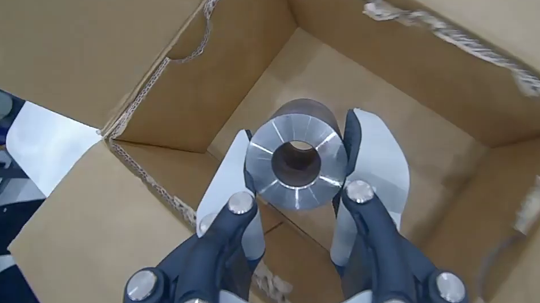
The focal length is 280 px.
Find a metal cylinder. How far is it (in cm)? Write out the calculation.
Position in the image: (282, 171)
Opposite edges: (247, 170), (342, 142)
Apparent size = sqrt((342 - 247)^2 + (170 - 142)^2) = 99 px
Real size: about 3.7 cm
Depth = focal length * real size / apparent size = 280 * 3.7 / 99 = 10.5 cm
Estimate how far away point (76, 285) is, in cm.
19.9
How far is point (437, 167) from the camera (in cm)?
32.8
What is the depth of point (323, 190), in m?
0.102
